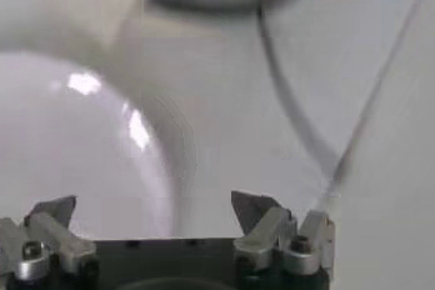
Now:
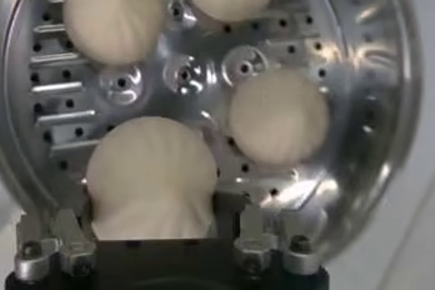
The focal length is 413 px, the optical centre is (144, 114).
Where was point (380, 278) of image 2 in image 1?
[363, 107]
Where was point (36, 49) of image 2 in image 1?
out of view
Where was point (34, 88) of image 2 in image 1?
out of view
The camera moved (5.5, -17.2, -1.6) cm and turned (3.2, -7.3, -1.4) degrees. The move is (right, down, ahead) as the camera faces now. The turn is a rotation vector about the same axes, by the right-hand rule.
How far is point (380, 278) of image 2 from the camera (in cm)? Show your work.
In image 1: (363, 107)
Lens distortion: small
With the camera's turn undone = (363, 107) rotated by (-3.2, 7.3, 1.4) degrees = (436, 137)
Disparity in y = 137 − 278 = -141 px
Pixels from centre = 137 − 114 = 23 px
Depth = (focal length × move down − pixels from centre × move ahead) / disparity = (413 × (-17.2) − 23 × (-1.6)) / (-141) = (-7103.6 − (-36.8)) / (-141) = -7066.8 / (-141) = 50.1 cm
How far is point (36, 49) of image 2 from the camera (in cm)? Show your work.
In image 1: out of view, so can't triangulate
Depth by eye ≈ 32.0 cm
